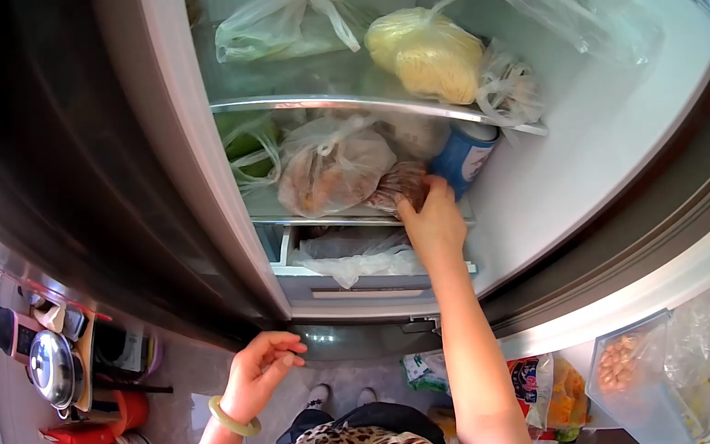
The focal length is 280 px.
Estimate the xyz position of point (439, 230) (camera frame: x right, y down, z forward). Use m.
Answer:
(0.111, 0.010, 0.355)

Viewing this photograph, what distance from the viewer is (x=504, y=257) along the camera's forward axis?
0.393 m

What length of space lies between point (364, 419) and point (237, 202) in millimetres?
449

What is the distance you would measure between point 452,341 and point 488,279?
0.509 feet

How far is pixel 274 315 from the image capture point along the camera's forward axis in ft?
1.526

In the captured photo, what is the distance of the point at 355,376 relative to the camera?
4.009ft

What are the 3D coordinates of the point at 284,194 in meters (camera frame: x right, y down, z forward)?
(-0.104, -0.040, 0.404)

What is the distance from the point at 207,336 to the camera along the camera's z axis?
10.67 inches

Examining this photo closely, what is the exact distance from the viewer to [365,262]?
0.410 metres

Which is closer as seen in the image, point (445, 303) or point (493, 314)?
point (445, 303)

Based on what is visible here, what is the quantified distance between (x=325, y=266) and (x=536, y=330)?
323mm

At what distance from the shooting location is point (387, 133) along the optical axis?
1.651 feet

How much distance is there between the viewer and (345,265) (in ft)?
1.294

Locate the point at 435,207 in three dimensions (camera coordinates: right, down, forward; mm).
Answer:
(110, -20, 371)

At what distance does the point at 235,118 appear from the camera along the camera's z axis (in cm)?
41.4

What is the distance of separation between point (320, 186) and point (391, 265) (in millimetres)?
158

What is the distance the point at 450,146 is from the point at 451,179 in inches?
2.10

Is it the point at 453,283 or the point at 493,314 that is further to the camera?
the point at 493,314

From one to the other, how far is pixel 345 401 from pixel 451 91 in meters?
1.410

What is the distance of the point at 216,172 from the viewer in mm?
165
